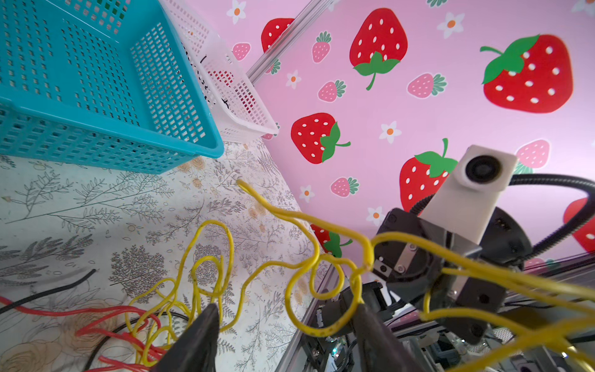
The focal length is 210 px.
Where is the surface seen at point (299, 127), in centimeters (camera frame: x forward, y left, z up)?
(79.7, -0.5, 20.1)

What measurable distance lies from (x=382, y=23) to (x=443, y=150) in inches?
16.24

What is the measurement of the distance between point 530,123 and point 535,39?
18.9cm

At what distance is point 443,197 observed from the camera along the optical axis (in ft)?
0.654

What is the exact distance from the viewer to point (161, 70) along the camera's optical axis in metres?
0.366

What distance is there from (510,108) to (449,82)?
0.517 feet

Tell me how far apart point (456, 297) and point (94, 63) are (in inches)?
21.46

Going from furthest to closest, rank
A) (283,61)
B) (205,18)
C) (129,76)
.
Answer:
(283,61) > (205,18) > (129,76)

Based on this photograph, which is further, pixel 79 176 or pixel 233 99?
pixel 233 99

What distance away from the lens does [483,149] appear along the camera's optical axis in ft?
0.574

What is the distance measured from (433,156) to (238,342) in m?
0.676

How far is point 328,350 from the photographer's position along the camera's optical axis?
0.423 meters

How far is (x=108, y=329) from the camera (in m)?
0.183

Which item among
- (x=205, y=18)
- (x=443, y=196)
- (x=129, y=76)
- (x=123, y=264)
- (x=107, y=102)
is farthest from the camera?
(x=205, y=18)

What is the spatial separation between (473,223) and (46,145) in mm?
393

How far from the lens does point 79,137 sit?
7.46 inches

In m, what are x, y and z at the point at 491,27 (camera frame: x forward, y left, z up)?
(0.593, -0.508, 0.388)

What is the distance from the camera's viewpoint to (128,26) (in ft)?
1.267

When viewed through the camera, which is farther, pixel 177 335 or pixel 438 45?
pixel 438 45

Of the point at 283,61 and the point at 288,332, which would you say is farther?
the point at 283,61

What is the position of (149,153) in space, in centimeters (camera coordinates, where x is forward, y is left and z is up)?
(25.1, 18.3, 3.7)

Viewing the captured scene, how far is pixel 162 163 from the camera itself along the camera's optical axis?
0.924 feet

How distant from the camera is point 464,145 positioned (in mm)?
623
